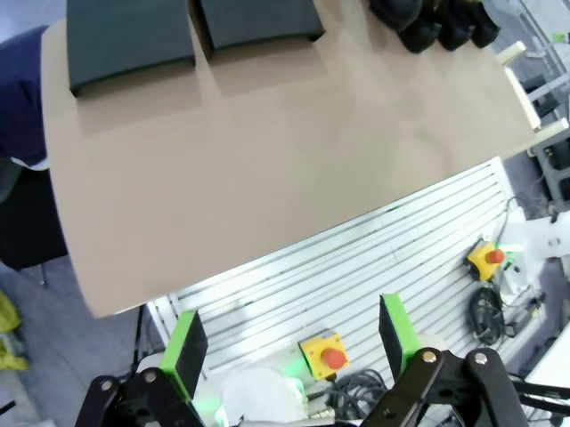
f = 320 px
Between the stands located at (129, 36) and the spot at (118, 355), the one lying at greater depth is the spot at (118, 355).
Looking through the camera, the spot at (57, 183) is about 43.2 centimetres away.
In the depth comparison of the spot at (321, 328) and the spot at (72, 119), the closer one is the spot at (72, 119).
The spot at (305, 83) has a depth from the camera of 57.5 centimetres.
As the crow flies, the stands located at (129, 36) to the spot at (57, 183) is 26.7 centimetres.
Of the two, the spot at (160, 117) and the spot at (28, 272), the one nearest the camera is the spot at (160, 117).
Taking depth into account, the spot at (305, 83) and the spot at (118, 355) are 129.6 centimetres apart.
